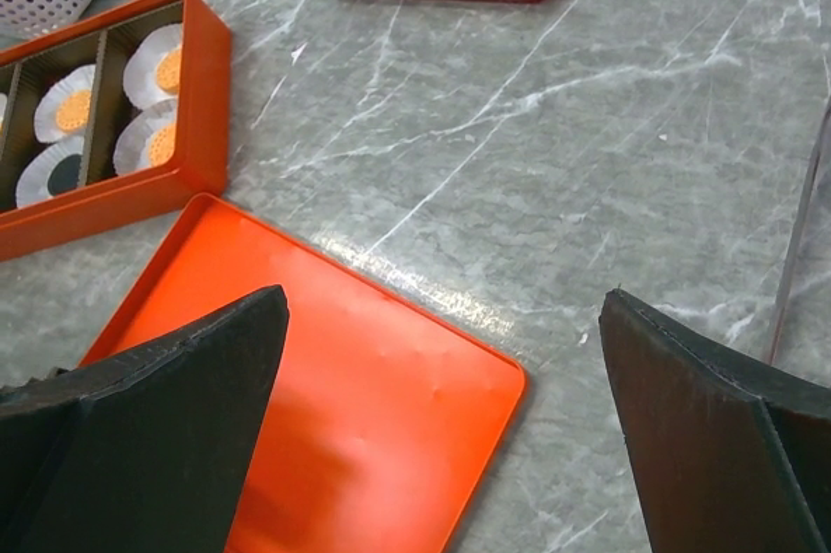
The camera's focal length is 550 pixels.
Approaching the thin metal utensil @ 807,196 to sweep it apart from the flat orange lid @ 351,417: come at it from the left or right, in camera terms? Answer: left
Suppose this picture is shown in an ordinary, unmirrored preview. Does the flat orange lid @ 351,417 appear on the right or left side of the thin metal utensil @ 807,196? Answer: left
